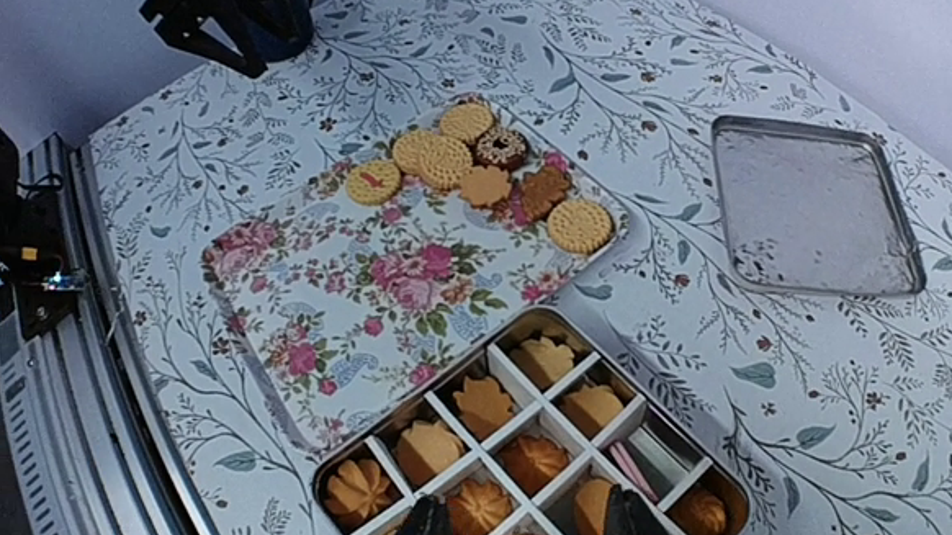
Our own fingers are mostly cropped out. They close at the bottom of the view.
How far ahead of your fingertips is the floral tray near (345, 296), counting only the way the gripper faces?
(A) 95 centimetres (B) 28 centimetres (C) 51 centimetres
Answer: (B) 28 centimetres
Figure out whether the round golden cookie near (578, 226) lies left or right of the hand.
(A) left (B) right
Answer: (B) right
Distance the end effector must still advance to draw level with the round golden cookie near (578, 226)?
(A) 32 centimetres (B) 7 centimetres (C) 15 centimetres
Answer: (A) 32 centimetres
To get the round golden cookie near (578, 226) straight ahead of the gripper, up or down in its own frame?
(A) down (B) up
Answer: (A) down
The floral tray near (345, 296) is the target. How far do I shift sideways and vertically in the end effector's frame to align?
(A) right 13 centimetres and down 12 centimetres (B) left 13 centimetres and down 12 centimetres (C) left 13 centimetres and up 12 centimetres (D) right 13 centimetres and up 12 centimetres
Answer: (B) left 13 centimetres and down 12 centimetres
